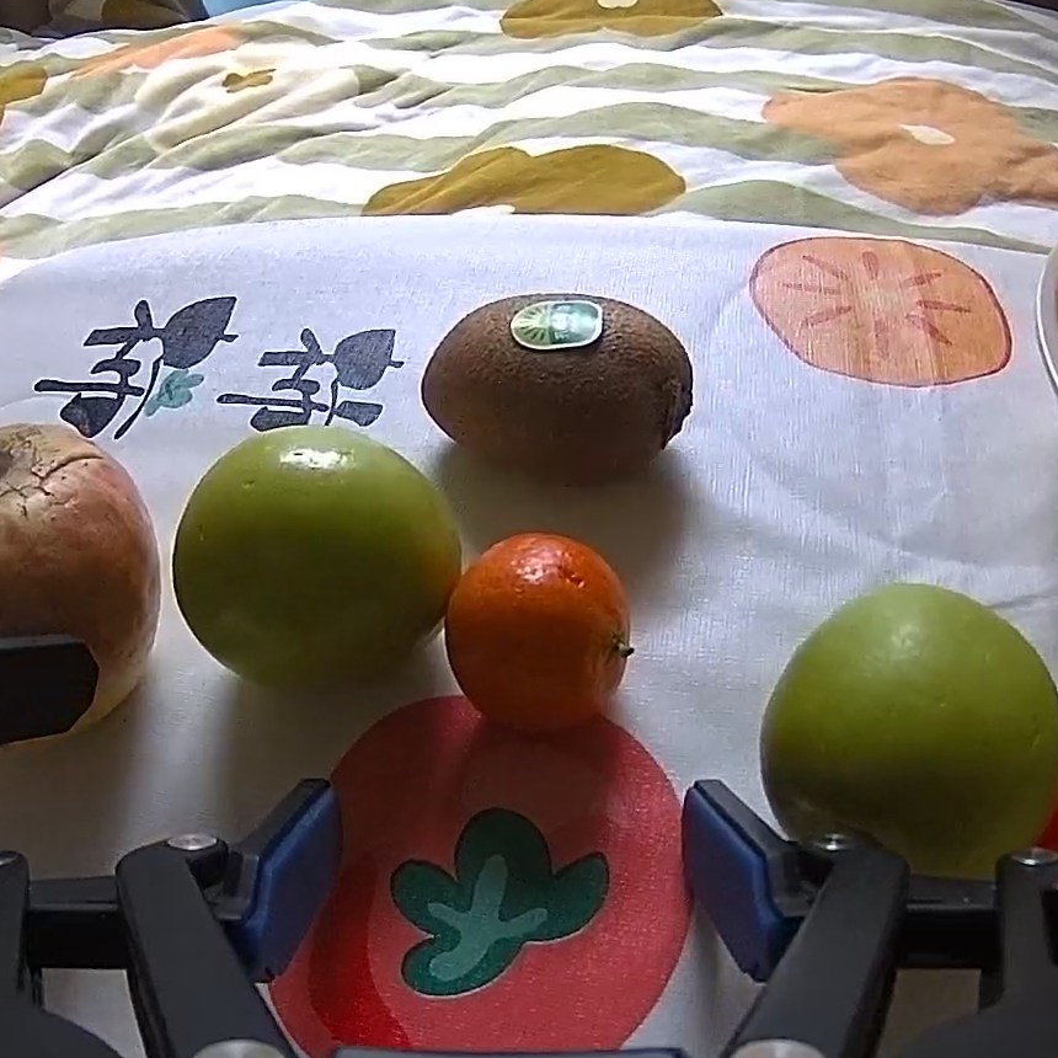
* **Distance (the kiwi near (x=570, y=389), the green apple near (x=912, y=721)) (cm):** 10.6
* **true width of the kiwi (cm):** 6.0
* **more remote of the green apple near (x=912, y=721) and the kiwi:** kiwi
